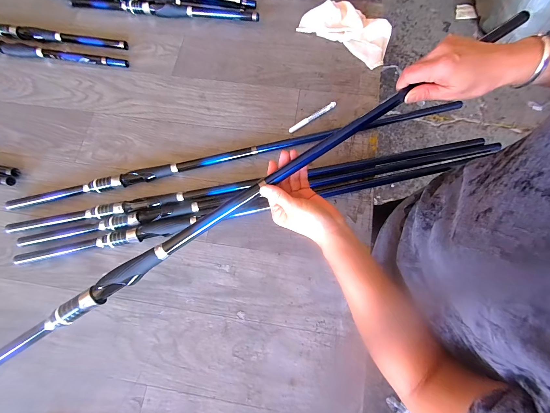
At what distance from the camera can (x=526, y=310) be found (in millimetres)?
163

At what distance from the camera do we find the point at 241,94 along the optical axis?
0.574 m

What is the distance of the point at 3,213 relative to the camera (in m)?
0.507

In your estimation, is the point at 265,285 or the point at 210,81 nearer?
the point at 265,285

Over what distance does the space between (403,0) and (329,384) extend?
7.162 ft

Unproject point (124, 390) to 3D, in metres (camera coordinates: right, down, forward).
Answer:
(-0.257, 0.313, 0.424)

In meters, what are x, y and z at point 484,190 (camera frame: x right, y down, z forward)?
(0.201, -0.015, 0.239)

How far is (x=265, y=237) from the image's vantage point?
48.6cm

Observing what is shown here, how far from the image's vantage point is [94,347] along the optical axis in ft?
1.456

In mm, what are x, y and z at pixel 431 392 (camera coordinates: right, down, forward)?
(161, 191, 256)

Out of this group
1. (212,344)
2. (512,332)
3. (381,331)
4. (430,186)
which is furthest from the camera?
(212,344)

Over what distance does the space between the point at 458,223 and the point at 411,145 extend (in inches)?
52.64

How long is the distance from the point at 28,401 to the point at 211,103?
64.9 centimetres

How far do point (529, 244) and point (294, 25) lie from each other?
67.3 cm

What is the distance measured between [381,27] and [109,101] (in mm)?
661

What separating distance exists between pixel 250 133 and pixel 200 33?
0.321m

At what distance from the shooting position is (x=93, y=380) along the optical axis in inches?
16.98

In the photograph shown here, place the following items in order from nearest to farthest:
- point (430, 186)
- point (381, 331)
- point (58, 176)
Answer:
point (381, 331) < point (430, 186) < point (58, 176)

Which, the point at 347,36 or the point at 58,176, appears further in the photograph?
the point at 347,36

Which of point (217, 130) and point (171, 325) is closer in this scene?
point (171, 325)

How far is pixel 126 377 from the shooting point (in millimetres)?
430

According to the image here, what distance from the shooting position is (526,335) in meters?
0.157

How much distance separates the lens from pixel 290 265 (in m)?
0.470
